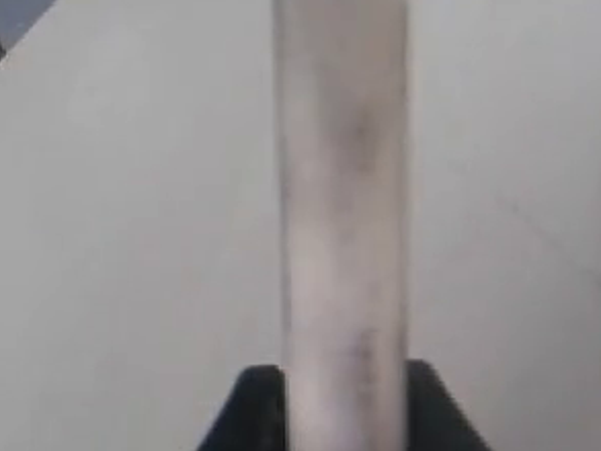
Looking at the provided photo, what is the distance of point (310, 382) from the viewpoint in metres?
0.084

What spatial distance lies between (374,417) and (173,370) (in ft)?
0.790

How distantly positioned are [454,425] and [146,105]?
0.377 meters

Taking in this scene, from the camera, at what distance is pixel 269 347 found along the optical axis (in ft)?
1.032

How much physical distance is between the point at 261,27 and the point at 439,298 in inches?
8.89

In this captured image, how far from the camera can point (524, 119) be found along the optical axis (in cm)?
37.0

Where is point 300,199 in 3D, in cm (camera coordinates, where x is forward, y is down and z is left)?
(7.9, -0.2, 0.0)

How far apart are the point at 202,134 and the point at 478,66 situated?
0.119 metres

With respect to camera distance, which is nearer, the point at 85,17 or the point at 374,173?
the point at 374,173

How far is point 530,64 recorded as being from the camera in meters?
0.398

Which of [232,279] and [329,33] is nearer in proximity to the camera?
[329,33]

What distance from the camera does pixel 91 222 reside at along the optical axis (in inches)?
15.66

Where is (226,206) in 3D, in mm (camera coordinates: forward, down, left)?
(380, -7, 28)

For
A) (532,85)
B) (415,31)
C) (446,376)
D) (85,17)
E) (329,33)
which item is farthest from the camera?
(85,17)

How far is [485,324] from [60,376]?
0.138 meters

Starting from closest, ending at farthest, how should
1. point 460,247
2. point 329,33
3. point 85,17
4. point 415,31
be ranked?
point 329,33 → point 460,247 → point 415,31 → point 85,17

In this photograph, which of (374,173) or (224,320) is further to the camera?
(224,320)

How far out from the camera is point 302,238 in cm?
8.0

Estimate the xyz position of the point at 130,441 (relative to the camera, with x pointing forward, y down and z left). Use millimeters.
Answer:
(301, 63, 50)

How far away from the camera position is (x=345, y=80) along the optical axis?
0.246 feet

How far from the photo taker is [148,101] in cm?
46.3

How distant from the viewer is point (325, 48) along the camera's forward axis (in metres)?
0.074

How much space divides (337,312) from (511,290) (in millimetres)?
231
